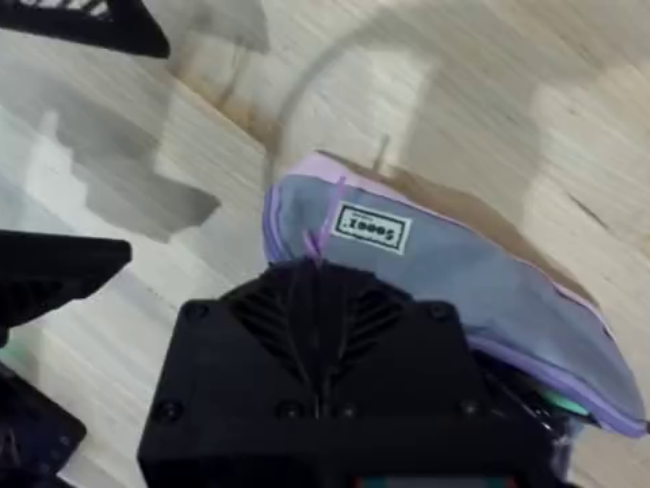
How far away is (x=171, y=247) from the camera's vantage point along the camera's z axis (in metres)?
0.343

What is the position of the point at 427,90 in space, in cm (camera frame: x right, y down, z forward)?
(5.8, -8.7, 28.1)

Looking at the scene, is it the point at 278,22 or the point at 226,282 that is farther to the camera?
the point at 226,282

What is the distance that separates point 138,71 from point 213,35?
5.5 centimetres

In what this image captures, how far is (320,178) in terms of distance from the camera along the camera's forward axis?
0.276 m

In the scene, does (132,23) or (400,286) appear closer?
(132,23)

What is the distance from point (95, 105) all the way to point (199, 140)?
0.074m

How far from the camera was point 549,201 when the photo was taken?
11.42 inches

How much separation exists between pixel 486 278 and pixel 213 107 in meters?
0.190

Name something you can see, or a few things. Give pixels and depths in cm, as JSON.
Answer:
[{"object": "white label", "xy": [371, 227], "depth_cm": 25.5}, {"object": "bag", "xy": [484, 293], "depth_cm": 24.0}]

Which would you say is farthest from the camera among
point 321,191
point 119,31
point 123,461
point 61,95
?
point 123,461

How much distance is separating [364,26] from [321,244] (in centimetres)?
12.7

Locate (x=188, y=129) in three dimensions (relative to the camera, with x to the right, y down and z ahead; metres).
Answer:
(-0.087, -0.073, 0.313)

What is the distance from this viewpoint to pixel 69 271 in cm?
21.7

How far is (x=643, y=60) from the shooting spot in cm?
25.9

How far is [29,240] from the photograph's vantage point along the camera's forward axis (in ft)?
0.706

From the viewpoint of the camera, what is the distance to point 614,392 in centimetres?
23.3

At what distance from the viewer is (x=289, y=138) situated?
0.996ft
